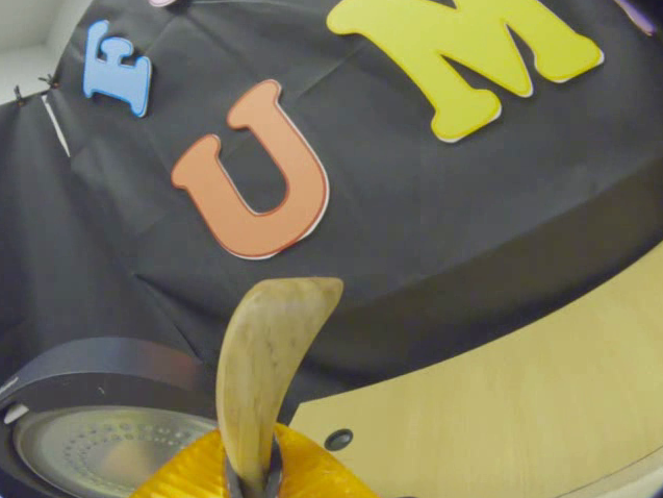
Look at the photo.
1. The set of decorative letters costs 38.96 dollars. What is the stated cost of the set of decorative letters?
38.96 dollars
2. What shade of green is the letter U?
It is orange, not green.
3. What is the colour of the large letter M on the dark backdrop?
The letter M is yellow.
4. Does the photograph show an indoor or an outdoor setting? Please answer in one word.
Indoors
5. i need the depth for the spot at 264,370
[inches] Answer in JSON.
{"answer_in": 3.6}
